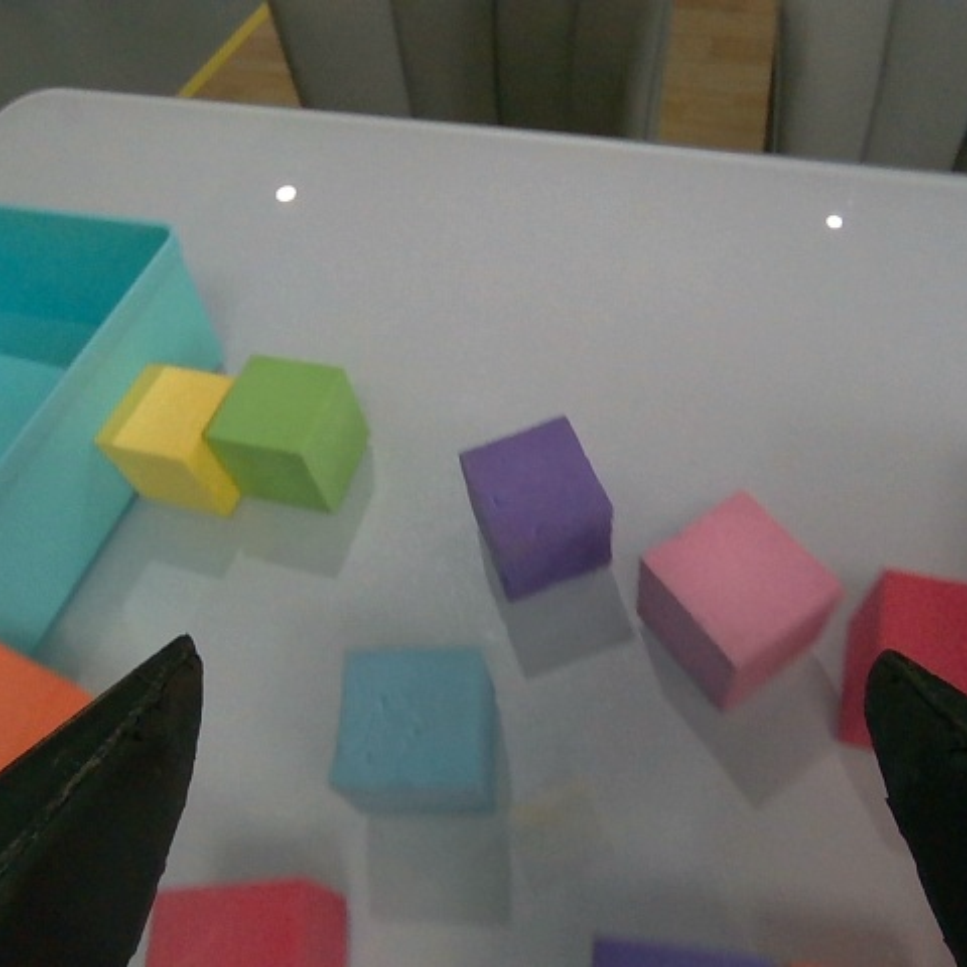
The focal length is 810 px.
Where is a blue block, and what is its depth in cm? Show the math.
Location: (416, 730)
Endpoints: (413, 649), (413, 810)
Size in pixels = 810 - 649 = 161 px
Physical size: about 6.8 cm
Depth = focal length * physical size / size in pixels = 810 * 6.8 / 161 = 34.2 cm
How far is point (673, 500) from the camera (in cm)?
43.9
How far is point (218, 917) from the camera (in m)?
0.298
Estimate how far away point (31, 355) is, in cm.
57.7
